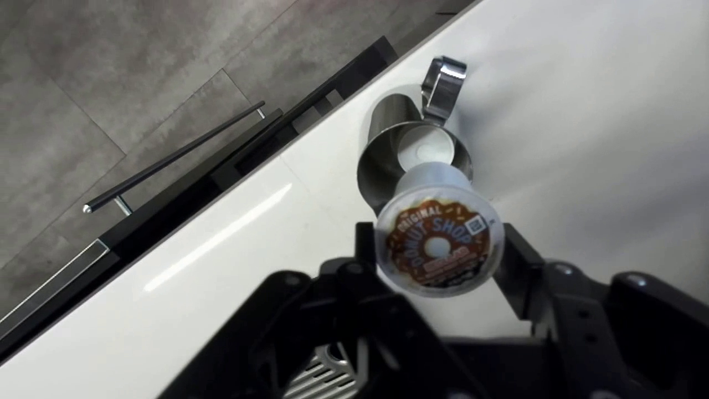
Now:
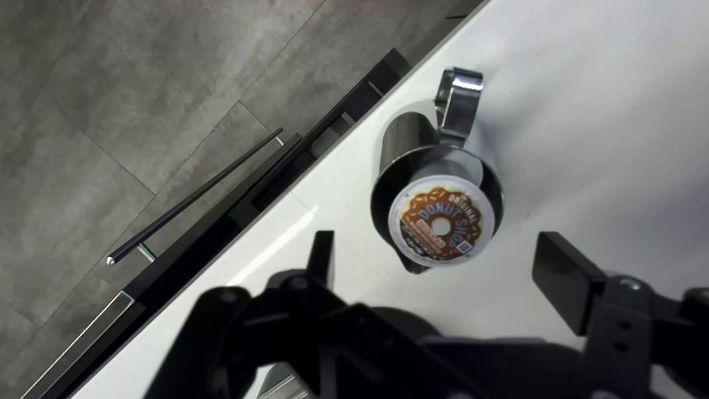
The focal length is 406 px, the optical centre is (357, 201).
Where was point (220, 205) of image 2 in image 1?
[199, 169]
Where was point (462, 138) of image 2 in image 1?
[443, 119]
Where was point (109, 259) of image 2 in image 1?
[86, 207]
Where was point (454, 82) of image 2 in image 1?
[442, 69]
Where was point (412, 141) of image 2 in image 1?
[399, 118]
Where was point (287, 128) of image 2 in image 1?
[269, 103]
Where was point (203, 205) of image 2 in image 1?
[175, 171]
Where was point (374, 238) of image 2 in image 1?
[352, 206]
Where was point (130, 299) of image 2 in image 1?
[105, 247]
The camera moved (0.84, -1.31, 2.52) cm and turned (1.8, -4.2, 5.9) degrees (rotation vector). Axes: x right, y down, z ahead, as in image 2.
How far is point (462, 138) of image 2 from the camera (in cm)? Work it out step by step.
In image 1: (443, 119)
Lens distortion: small
Corrected for the turn = (443, 119) rotated by (-1.8, 4.2, -5.9) degrees = (466, 121)
Shift in y = 121 - 138 = -17 px
Pixels from centre = 121 - 201 = -80 px
Depth = (focal length * move down - pixels from centre * move ahead) / shift = (406 * (-1.31) - (-80) * 2.52) / (-17) = (-531.86 - (-201.6)) / (-17) = -330.26 / (-17) = 19.4 cm
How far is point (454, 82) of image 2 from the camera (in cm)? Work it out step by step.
In image 1: (442, 69)
Lens distortion: small
Corrected for the turn = (442, 69) rotated by (-1.8, 4.2, -5.9) degrees = (459, 71)
Shift in y = 71 - 82 = -11 px
Pixels from centre = 71 - 201 = -130 px
Depth = (focal length * move down - pixels from centre * move ahead) / shift = (406 * (-1.31) - (-130) * 2.52) / (-11) = (-531.86 - (-327.6)) / (-11) = -204.26 / (-11) = 18.6 cm
